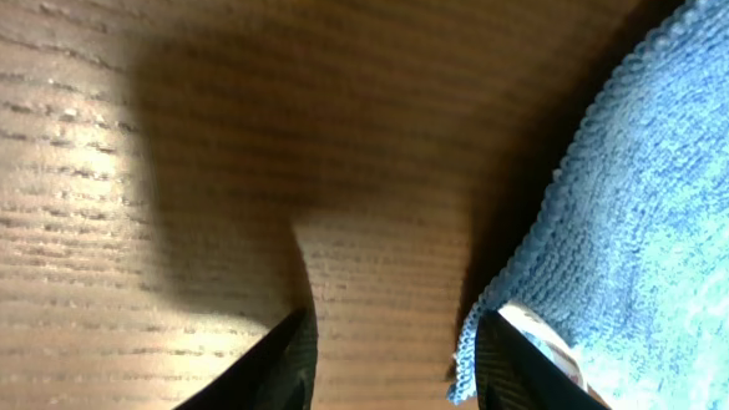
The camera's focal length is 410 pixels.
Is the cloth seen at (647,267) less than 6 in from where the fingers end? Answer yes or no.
Yes
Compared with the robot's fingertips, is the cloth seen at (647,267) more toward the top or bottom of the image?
Top
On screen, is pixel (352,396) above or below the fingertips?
Below
